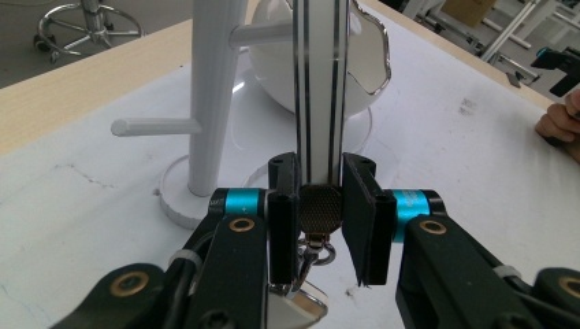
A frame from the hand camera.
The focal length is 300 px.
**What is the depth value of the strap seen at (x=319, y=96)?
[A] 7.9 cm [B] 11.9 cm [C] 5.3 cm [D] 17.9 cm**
A

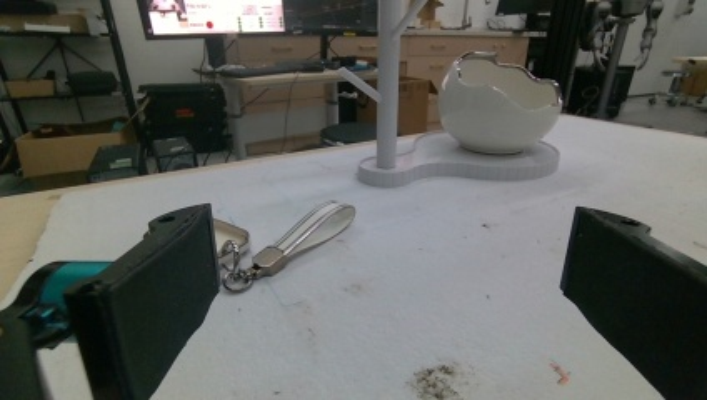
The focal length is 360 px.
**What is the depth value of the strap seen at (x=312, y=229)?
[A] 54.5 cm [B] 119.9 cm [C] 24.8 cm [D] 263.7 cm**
C

